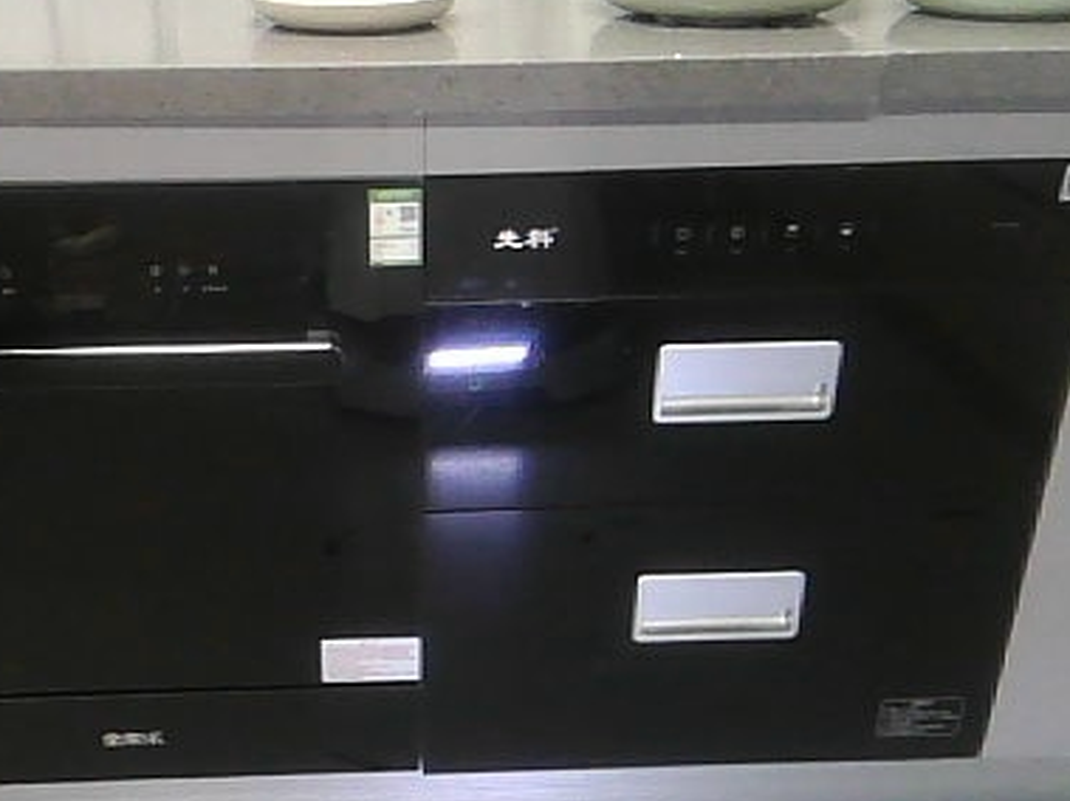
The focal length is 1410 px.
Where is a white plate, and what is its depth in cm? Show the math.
Location: (382, 9)
Edges: (255, 4), (450, 4)
Span in the image = 450 - 255 = 195 px
True span ≈ 17.0 cm
Depth = focal length × true span / span in the image = 1410 × 17.0 / 195 = 122.9 cm
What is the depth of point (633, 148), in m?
1.15
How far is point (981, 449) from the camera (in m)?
1.30
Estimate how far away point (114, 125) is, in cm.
112.1
